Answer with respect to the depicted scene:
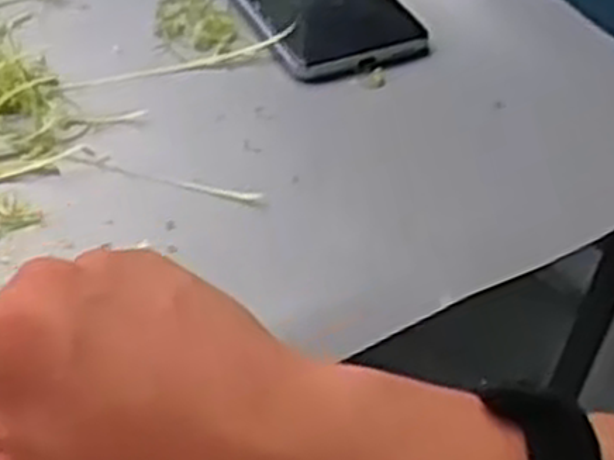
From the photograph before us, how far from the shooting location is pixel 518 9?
0.590 m

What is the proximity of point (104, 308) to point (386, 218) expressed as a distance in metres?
0.197

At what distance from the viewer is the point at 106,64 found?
1.794 ft

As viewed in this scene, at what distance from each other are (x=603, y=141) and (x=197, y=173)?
181 millimetres

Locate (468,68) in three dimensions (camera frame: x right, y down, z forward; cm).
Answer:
(7.6, -7.8, 56.2)

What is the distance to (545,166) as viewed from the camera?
1.689 ft

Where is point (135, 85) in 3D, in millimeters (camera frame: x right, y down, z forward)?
(-82, -69, 533)

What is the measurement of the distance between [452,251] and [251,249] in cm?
8.0

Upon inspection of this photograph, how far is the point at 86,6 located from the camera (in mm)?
585

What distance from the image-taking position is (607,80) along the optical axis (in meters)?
0.554

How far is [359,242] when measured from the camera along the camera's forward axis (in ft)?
1.536

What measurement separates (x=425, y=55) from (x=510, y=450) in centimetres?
29.8

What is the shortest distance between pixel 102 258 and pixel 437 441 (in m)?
0.109

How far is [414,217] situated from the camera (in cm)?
48.4

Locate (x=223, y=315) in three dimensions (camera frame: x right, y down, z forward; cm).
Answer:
(-2.5, 2.5, 32.8)

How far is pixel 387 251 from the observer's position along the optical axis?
464mm

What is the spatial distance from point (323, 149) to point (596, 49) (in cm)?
15.4

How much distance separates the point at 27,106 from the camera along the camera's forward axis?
1.655ft
